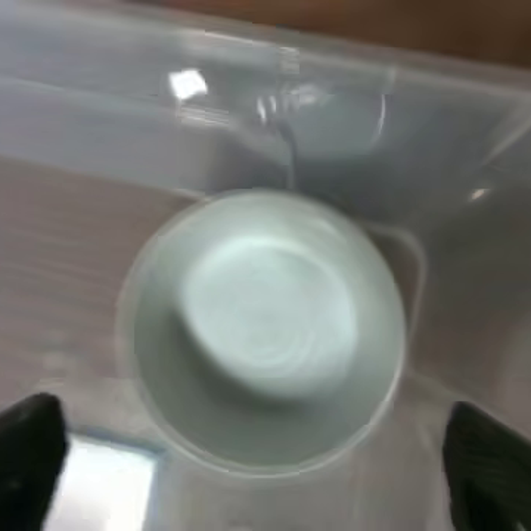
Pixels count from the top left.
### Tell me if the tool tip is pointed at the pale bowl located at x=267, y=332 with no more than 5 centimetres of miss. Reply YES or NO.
NO

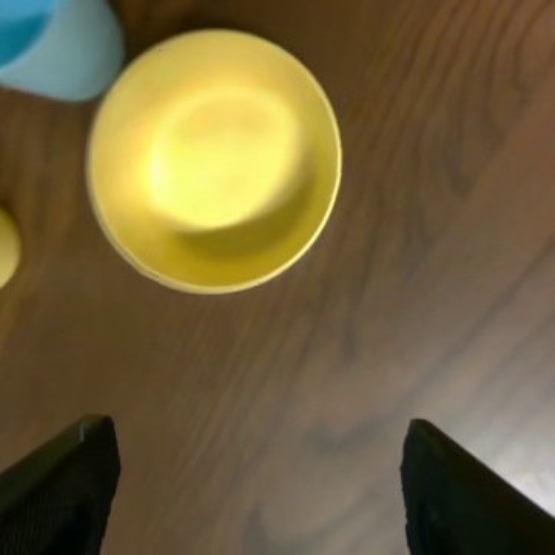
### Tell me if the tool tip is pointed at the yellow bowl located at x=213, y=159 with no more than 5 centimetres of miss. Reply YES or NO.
YES

